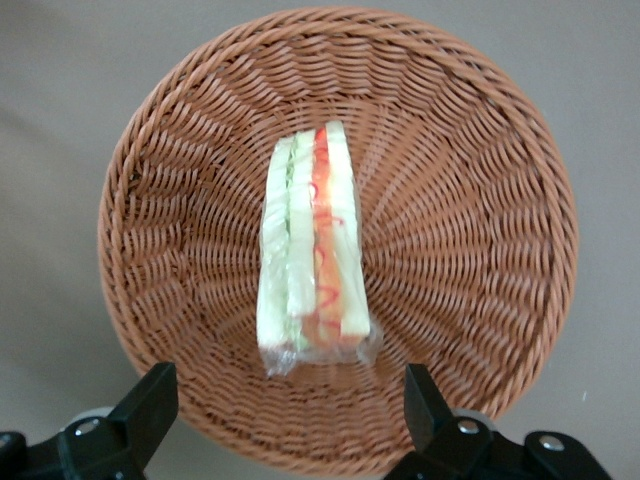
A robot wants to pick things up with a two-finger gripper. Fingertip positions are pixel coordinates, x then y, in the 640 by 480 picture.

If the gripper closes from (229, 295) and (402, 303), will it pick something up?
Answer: Yes

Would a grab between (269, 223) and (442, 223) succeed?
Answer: No

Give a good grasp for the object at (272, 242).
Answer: [[229, 293], [390, 239]]

